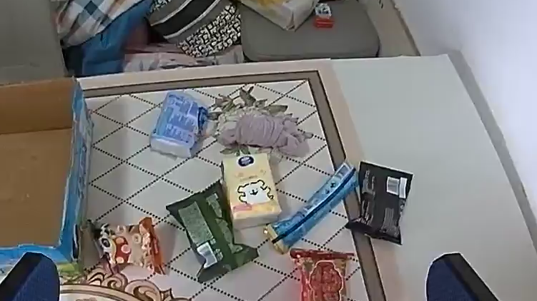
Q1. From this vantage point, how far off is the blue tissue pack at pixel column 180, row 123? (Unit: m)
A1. 0.625

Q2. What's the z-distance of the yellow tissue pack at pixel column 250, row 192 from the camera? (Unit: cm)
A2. 55.7

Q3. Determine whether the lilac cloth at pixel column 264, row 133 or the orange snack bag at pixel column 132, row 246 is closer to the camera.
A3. orange snack bag

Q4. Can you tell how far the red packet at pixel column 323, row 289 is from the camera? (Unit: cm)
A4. 50.5

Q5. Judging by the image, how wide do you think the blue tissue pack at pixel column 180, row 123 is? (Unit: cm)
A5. 7.2

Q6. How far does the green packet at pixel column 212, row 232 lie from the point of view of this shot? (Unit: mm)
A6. 531

